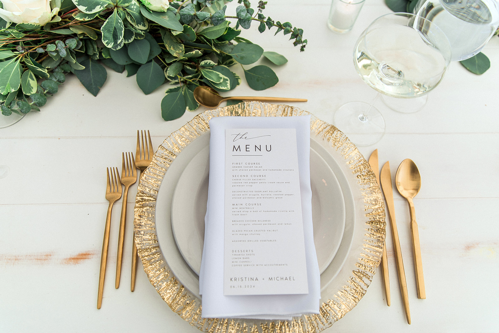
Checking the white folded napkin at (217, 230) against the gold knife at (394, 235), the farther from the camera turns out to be the gold knife.
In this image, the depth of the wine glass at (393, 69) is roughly 45 centimetres.
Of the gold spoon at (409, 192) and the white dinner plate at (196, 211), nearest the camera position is the white dinner plate.
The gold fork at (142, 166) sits 46 centimetres from the camera.
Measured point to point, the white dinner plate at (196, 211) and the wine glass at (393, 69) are 32 centimetres apart.
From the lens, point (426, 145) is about 51 centimetres away.
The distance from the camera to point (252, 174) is 39 centimetres.
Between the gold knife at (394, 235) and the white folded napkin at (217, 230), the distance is 24 centimetres.
